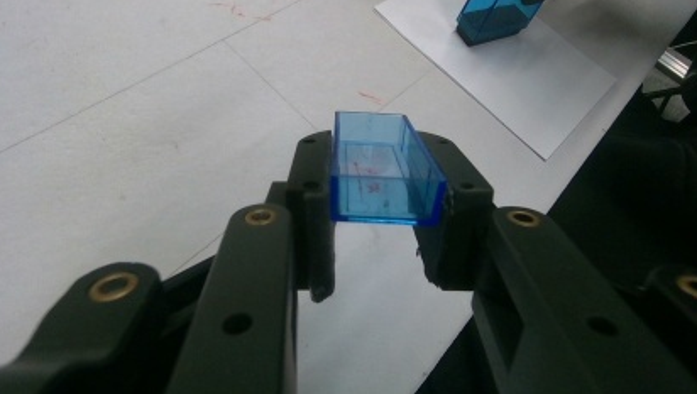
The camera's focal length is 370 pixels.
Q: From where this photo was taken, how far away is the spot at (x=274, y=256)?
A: 67 mm.
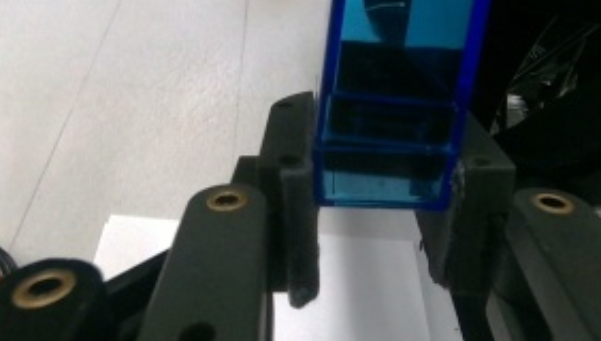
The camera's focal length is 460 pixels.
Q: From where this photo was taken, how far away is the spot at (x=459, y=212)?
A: 82 mm.
